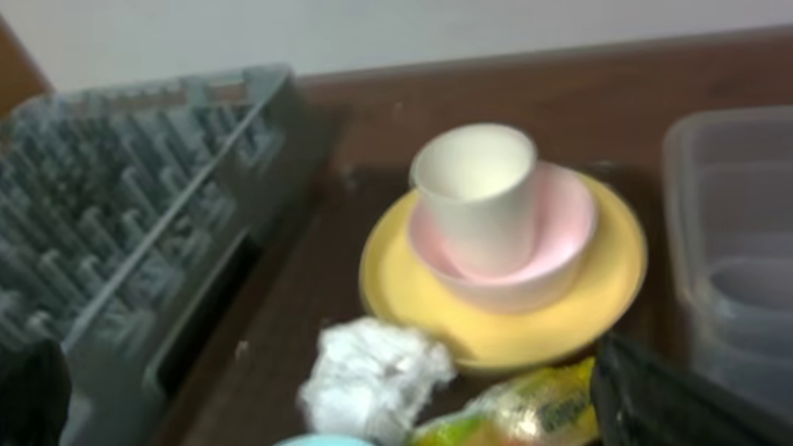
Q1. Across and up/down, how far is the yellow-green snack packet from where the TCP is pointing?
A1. 0.110 m to the right, then 0.161 m down

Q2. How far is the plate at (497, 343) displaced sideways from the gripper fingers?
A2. 0.109 m to the right

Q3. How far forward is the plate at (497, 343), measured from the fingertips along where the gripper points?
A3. 0.187 m

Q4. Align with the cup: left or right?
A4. right

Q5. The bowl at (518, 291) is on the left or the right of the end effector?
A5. right

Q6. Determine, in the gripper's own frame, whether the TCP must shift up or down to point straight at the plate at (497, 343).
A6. down

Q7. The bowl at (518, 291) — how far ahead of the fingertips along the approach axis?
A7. 0.190 m

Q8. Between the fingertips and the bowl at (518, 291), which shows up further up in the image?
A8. the bowl at (518, 291)

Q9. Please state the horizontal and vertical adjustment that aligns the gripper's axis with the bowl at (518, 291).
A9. 0.117 m to the right, then 0.115 m down

